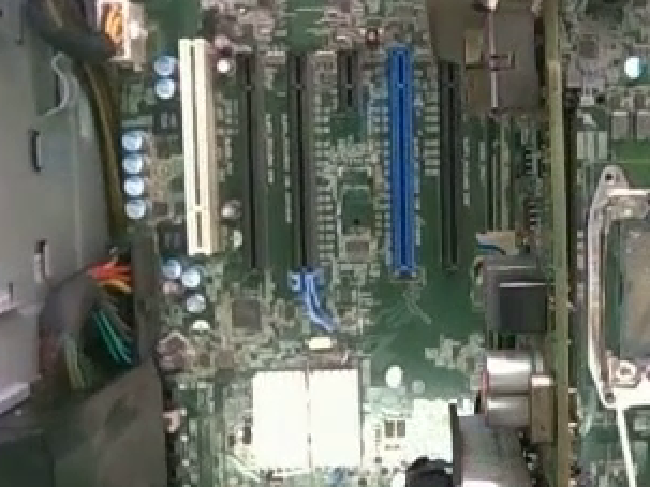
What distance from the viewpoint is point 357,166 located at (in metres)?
0.35

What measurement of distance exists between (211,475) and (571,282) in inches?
6.86

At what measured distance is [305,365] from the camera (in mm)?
362

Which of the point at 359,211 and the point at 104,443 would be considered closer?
the point at 104,443

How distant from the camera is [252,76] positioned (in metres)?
0.35

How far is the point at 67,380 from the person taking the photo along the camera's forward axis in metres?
0.30

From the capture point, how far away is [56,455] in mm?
259

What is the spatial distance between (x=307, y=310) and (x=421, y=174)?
0.07m

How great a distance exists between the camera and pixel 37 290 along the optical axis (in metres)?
0.31

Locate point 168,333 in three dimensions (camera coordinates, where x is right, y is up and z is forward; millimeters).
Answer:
(-64, -38, 369)

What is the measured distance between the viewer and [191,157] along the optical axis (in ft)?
1.14

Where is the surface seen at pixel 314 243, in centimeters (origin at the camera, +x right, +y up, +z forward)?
(-0.3, 0.0, 35.5)

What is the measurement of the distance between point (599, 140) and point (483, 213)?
0.06 m

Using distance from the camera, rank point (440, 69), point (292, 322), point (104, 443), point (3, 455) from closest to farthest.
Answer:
point (3, 455) < point (104, 443) < point (440, 69) < point (292, 322)

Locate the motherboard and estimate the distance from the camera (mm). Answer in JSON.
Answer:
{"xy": [352, 273], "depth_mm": 357}

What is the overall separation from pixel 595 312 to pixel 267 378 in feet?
0.46

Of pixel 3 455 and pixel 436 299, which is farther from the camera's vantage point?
pixel 436 299

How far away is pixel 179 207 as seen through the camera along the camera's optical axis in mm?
363
